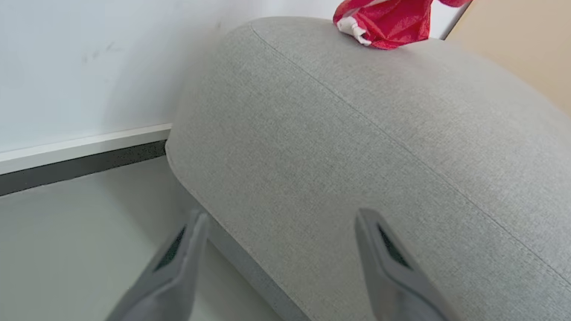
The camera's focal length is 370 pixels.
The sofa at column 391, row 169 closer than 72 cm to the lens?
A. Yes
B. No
A.
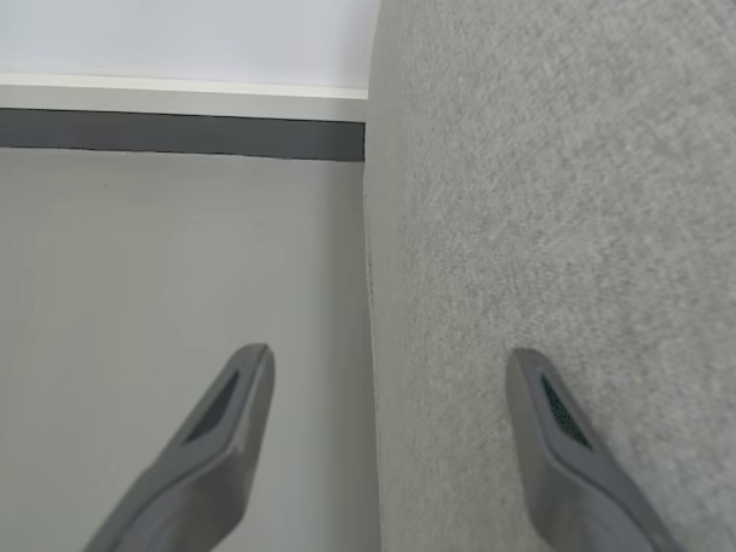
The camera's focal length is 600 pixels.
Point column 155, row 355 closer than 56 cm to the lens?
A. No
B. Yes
B.
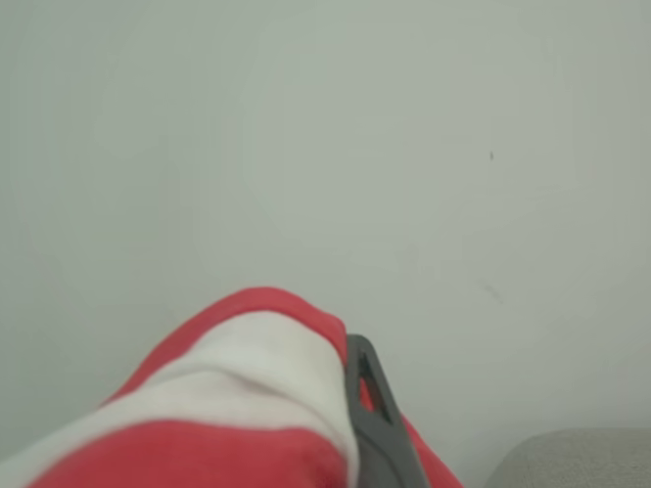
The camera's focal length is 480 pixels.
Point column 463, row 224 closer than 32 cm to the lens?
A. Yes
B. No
B.
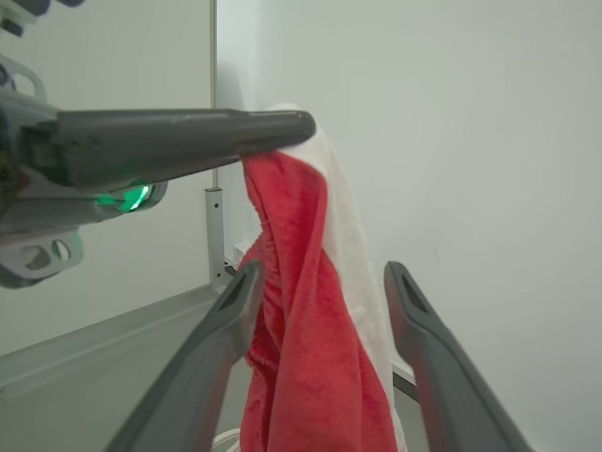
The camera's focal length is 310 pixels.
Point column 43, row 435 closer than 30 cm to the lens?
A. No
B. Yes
A.
